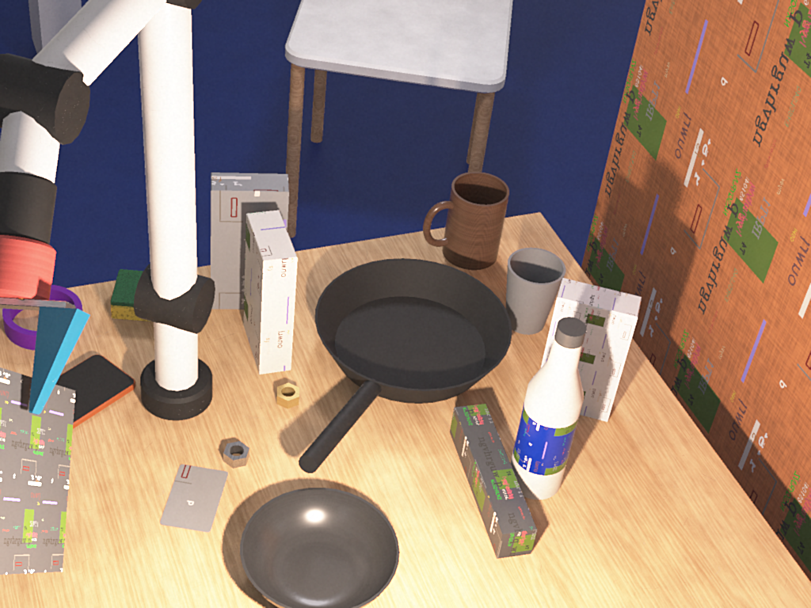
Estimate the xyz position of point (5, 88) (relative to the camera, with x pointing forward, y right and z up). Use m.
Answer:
(1.062, -0.326, 0.176)

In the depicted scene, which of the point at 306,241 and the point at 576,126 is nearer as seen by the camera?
the point at 306,241

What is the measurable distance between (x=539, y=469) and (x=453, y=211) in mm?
422

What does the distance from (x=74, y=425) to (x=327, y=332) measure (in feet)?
1.046

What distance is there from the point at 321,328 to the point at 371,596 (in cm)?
38.2

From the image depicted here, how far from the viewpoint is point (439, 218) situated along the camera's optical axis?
295.7 cm

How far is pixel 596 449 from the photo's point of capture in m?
1.506

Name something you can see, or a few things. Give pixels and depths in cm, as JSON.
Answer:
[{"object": "cup", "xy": [528, 295], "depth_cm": 159.3}, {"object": "card", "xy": [194, 498], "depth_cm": 139.1}]

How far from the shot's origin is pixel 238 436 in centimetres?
146.5

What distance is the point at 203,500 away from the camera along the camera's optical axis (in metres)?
1.389

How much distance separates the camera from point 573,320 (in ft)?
4.326

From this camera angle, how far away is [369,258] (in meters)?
1.729

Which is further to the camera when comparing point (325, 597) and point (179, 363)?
point (179, 363)

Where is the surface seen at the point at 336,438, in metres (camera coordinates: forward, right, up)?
(1.393, -0.074, -0.145)

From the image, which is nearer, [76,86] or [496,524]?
[76,86]

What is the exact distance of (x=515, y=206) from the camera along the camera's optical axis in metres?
3.022

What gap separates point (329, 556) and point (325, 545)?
14mm

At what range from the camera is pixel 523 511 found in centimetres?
136.9
